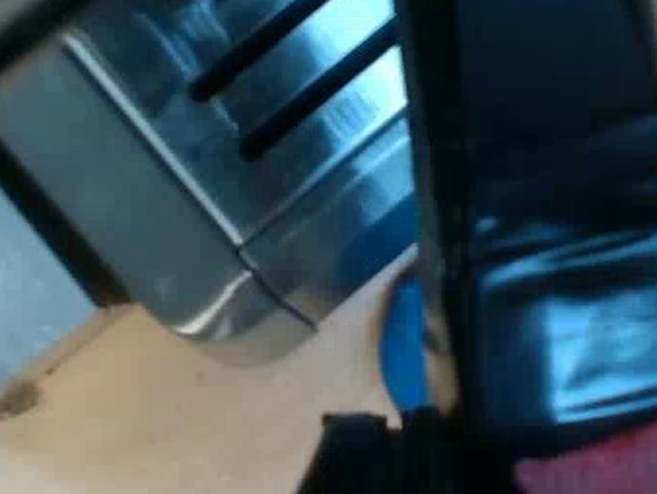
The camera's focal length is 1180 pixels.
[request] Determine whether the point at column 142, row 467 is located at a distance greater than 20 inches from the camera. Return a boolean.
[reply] false
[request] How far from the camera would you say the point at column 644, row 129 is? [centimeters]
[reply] 9.6 centimeters
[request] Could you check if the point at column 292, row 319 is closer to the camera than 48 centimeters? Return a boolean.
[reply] true
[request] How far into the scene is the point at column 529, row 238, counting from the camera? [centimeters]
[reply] 9.6 centimeters
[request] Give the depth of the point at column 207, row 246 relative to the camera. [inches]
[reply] 9.3 inches
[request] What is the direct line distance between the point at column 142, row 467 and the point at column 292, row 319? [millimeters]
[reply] 64 millimeters
